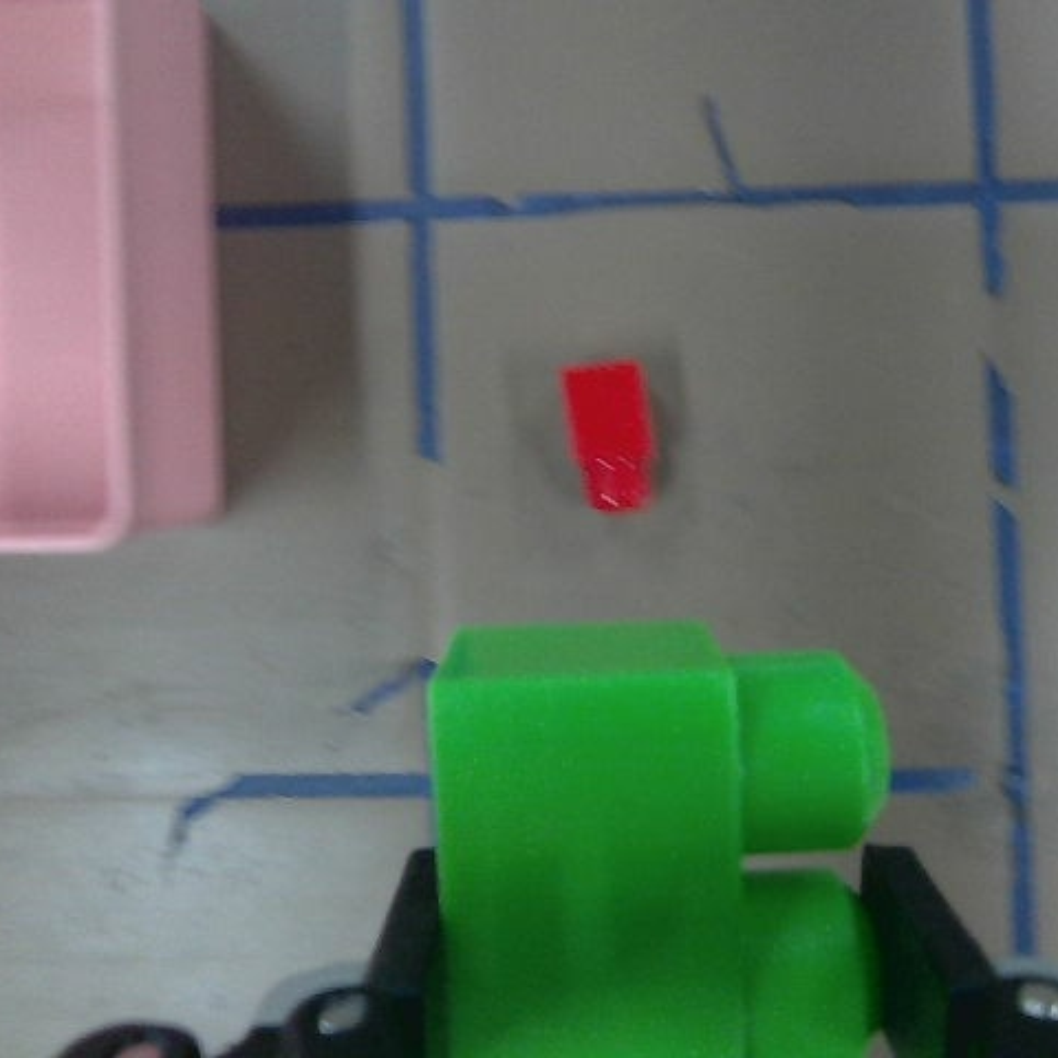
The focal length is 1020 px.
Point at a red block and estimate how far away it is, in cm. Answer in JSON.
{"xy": [607, 395], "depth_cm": 39.6}
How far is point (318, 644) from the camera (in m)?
0.431
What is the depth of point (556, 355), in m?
0.429
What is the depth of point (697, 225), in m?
0.426
